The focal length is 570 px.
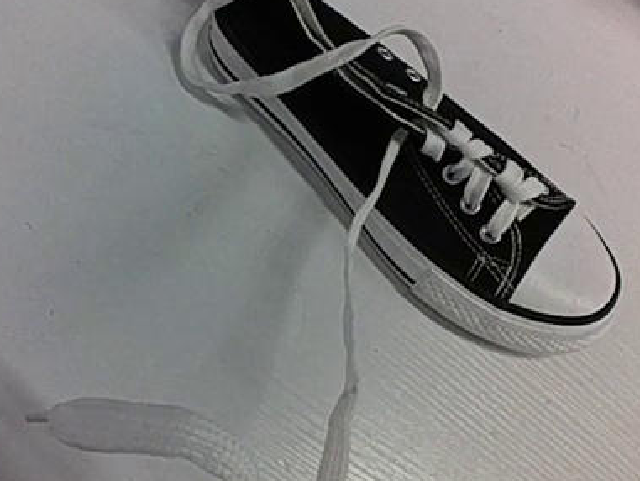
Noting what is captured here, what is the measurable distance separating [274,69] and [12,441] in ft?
0.66

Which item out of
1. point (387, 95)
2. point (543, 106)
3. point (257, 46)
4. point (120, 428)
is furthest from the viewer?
point (543, 106)

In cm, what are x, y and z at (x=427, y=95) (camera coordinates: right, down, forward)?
(4.9, -6.4, 24.8)

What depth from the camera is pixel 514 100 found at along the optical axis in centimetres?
33.5

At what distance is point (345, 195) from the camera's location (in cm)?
26.3

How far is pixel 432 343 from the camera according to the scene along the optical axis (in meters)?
0.26

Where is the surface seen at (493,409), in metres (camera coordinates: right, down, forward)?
(0.083, 0.079, 0.255)

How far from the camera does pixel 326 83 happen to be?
0.821 ft

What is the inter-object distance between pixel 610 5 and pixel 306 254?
0.36 m

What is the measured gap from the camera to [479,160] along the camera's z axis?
243 mm

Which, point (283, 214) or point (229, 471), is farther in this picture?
point (283, 214)

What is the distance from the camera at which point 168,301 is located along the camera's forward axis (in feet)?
0.77

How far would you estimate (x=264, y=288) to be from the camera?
24.9cm

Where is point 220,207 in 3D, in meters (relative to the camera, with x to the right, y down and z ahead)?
(-0.045, -0.015, 0.258)

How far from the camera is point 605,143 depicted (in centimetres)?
34.4

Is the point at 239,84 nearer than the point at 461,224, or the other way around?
the point at 461,224

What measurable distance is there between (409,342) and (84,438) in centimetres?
14.7

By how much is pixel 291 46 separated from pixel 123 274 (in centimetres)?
13.0

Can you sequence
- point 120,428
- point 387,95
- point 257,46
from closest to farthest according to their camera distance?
point 120,428 → point 387,95 → point 257,46

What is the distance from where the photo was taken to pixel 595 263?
254mm

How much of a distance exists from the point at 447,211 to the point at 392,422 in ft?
0.32

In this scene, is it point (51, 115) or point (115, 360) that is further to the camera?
point (51, 115)

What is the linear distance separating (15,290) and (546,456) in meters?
0.26
